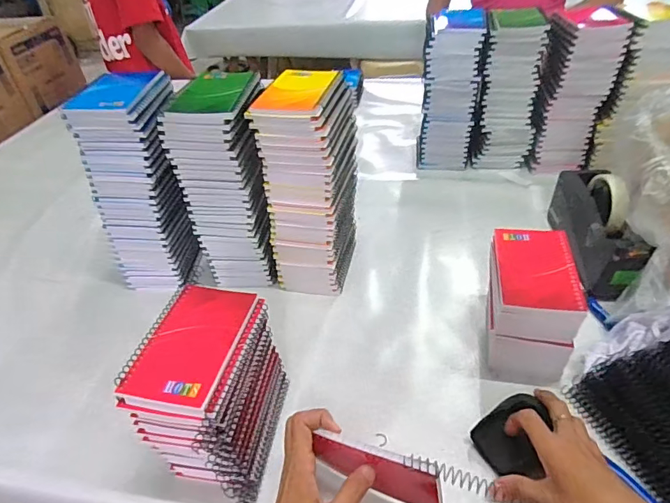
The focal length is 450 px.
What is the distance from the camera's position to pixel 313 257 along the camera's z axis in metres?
0.61

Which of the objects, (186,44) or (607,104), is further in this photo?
(186,44)

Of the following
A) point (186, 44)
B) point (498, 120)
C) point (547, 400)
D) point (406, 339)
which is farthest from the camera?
point (186, 44)

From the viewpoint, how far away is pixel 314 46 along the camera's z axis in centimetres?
197.0

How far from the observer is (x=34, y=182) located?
913 mm

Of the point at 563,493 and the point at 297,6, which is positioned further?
the point at 297,6

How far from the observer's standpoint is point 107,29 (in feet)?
4.00

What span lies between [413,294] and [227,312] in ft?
1.01

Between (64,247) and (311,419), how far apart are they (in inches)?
23.64

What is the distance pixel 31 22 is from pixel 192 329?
1256mm

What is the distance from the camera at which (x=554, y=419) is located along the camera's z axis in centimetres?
43.1

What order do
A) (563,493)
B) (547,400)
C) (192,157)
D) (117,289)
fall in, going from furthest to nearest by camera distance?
1. (117,289)
2. (192,157)
3. (547,400)
4. (563,493)

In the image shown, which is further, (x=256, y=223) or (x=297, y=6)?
(x=297, y=6)

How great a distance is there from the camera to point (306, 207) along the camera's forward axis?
1.853ft

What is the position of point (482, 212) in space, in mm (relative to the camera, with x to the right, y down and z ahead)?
(257, -68, 776)

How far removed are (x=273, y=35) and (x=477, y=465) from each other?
1.94m

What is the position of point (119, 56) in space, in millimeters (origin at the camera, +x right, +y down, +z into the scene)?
(-608, -551, 1261)

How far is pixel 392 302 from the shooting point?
63.6 cm

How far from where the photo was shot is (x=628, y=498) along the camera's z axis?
0.34m

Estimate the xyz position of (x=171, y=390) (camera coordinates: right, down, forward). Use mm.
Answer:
(-135, 116, 370)

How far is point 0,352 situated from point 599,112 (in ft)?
3.24

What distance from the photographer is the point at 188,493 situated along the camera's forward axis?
0.46m

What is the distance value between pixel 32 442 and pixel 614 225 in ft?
2.54
